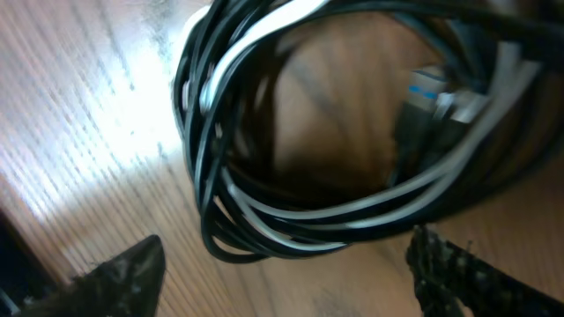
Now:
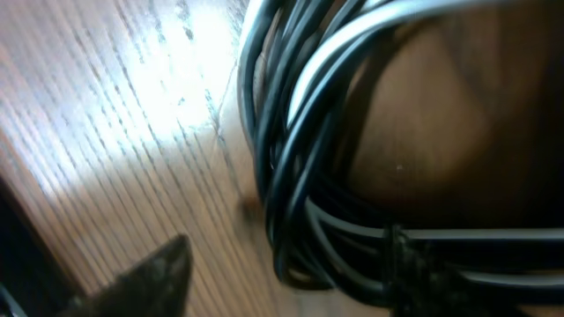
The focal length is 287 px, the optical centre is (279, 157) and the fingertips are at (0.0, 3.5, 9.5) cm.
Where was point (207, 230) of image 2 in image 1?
[163, 227]
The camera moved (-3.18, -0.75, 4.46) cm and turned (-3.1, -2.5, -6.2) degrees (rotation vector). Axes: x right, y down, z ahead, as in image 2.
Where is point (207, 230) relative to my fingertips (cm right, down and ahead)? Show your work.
Same point in image 1: (163, 227)
Lens distortion: small
Without the rotation = (163, 227) rotated by (3.1, 2.5, 6.2) degrees = (173, 198)
Shift in x = 173 - 207 = -34 px
Pixels from centre = 173 - 279 = -106 px
Depth = (focal length × move right - pixels from centre × move ahead) / shift = (287 × (-3.18) - (-106) × 4.46) / (-34) = (-912.66 - (-472.76)) / (-34) = -439.9 / (-34) = 12.9 cm
Right of the camera = (x - centre x) × depth / focal length = (207 - 279) × 12.9 / 287 = -3.2 cm
Down from the camera = (y - centre y) × depth / focal length = (230 - 157) × 12.9 / 287 = 3.3 cm
Offset = (right, down, depth) - fingertips = (-3.2, 3.3, 12.9) - (0.0, 3.5, 9.5) = (-3.2, -0.2, 3.4) cm
Between the fingers? no
